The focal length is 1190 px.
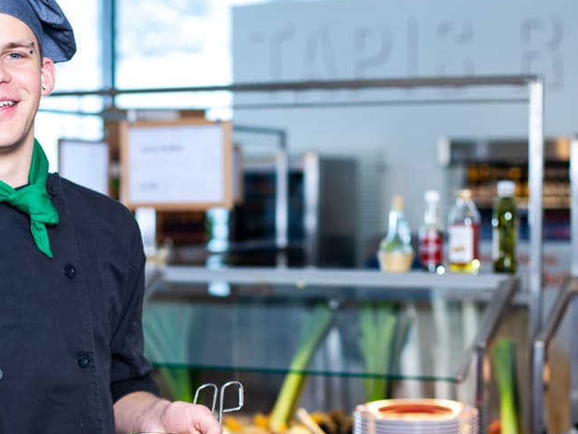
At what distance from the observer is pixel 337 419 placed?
3.10m

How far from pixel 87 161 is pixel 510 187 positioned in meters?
1.43

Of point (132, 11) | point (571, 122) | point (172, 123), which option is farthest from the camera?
point (132, 11)

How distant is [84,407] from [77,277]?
0.19 meters

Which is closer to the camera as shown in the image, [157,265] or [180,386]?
[180,386]

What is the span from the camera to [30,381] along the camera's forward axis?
1.62 meters

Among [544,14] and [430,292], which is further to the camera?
[544,14]

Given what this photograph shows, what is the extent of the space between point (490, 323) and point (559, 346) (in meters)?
2.44

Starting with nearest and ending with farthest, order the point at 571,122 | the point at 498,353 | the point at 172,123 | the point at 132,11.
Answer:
the point at 498,353, the point at 172,123, the point at 571,122, the point at 132,11

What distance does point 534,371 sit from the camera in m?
2.93

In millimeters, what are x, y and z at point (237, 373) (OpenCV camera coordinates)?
(-126, 380, 2898)

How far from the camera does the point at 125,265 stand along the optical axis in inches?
71.5

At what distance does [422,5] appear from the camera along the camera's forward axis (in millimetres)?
8450

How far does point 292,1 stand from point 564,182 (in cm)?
238

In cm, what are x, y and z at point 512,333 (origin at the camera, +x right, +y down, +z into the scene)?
(57, 30, 305)

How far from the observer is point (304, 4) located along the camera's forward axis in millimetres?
8807

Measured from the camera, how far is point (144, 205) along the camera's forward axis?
11.7ft

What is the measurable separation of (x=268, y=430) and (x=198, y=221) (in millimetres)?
5032

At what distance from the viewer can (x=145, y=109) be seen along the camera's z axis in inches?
167

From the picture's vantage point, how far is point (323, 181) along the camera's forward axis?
27.6 ft

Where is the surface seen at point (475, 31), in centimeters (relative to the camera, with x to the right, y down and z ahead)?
(129, -128, 832)

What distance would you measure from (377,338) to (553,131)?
5.24m

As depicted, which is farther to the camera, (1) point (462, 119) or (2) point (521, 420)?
(1) point (462, 119)
